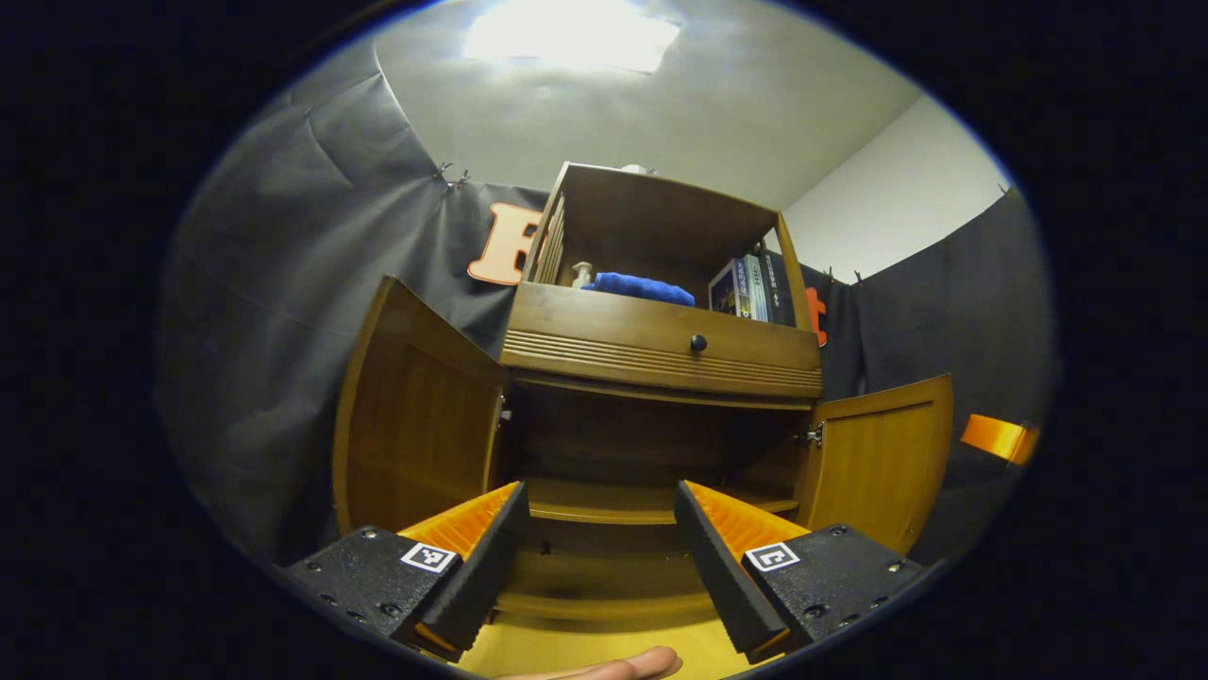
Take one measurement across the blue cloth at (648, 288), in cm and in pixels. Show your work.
Real span ≈ 15.8 cm
Endpoints: (595, 280), (693, 296)
Span in pixels = √((693 − 595)² + (296 − 280)²) = 99 px
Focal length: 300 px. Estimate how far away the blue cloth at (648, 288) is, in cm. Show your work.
Distance = focal length × real span ÷ span in pixels = 300 × 15.8 ÷ 99 = 47.9 cm
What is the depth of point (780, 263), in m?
0.617
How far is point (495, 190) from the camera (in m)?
0.822
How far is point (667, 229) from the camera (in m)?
0.729
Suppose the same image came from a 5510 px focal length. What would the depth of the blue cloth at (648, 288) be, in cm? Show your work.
Distance = focal length × real span ÷ span in pixels = 5510 × 15.8 ÷ 99 = 879.4 cm
